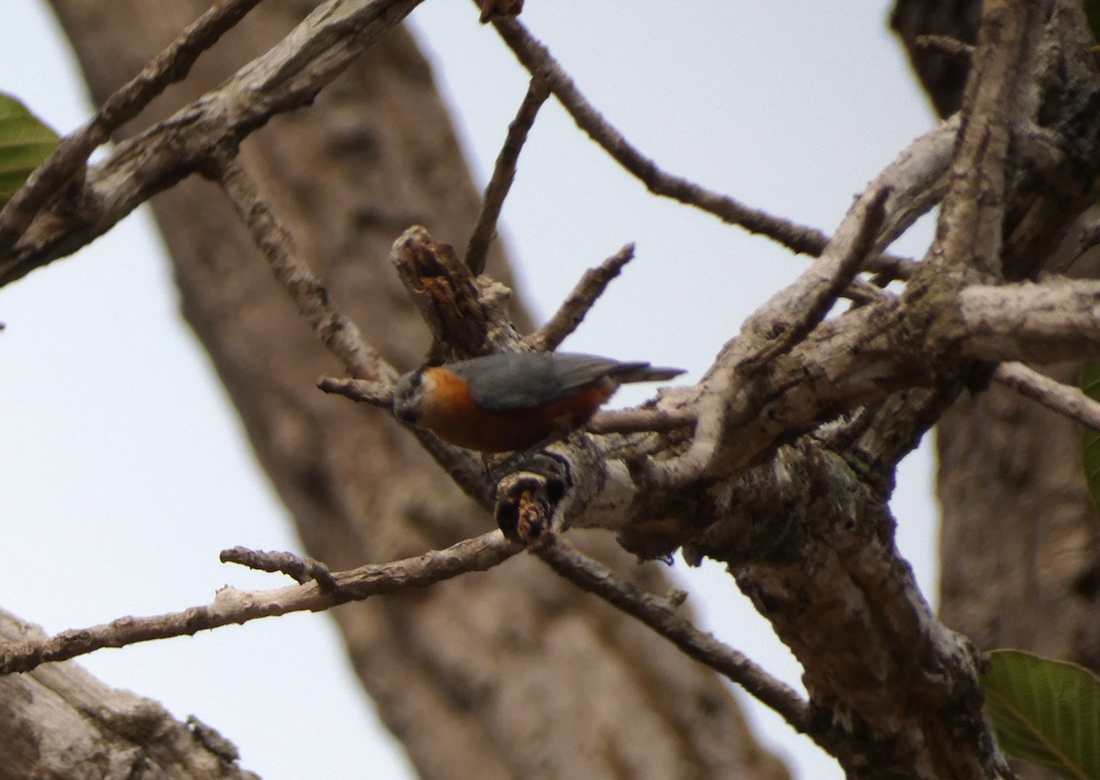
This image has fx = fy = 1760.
Query: Range to the nuthatch in centimetres?
Result: The distance between the lens and the nuthatch is 72.8 centimeters.
Query: farther from camera: the thin twig located at (644, 164) or the spot at (731, 488)?
Result: Looking at the thin twig located at (644, 164) and the spot at (731, 488), the one further back is the thin twig located at (644, 164).
Query: is the camera less than 110 centimeters away from the dead branch located at (504, 175)
Answer yes or no.
Result: yes
Query: What's the distance from my viewpoint to the spot at (1042, 220) in centimetres?
Result: Seen from the camera, the spot at (1042, 220) lies at a depth of 78.1 centimeters.
Query: Say the depth of the spot at (988, 109). (in centimetres)
Result: The photo places the spot at (988, 109) at a depth of 66.6 centimeters.
Query: please estimate depth for the spot at (684, 408)
(in centimetres)
Result: The distance from the camera to the spot at (684, 408) is 68.9 centimeters.
Query: Determine the distance from the nuthatch located at (512, 396) to the dead branch located at (504, 175). (in centimetres)
Result: The real-world distance between the nuthatch located at (512, 396) and the dead branch located at (504, 175) is approximately 12.1 centimeters.
